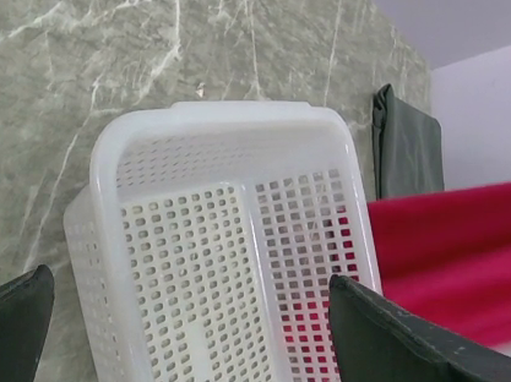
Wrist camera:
1. Of left or right, which half of the picture lacks the part of the red fabric at <474, 241>?
left
2. Which image half, right or left, should the arm drop a lid in so it is on the other side from the part of the red fabric at <474, 241>?
left
